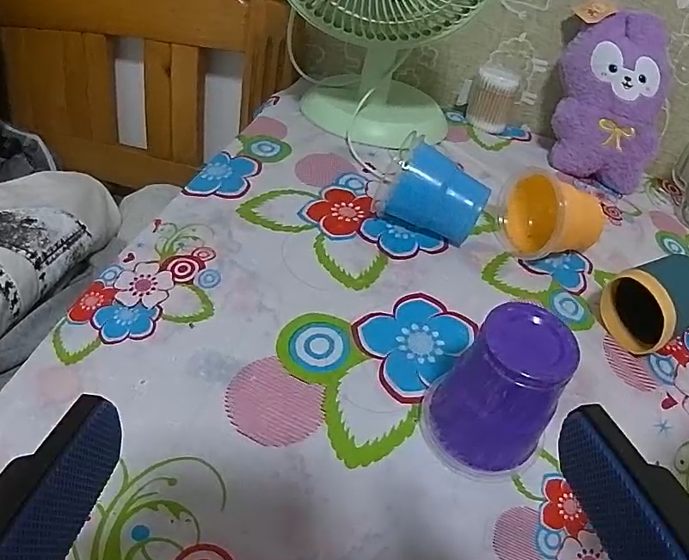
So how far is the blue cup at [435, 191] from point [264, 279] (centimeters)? roughly 14.9 centimetres
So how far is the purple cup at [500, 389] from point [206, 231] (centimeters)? roughly 25.3 centimetres
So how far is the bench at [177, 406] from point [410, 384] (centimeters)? roughly 13.8 centimetres
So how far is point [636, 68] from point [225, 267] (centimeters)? roughly 50.2 centimetres
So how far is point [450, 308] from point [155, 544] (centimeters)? roughly 25.1 centimetres
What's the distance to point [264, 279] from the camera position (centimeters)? roughly 36.5 centimetres
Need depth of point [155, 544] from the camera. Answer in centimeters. roughly 21.6 centimetres
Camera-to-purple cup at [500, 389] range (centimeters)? roughly 24.1 centimetres
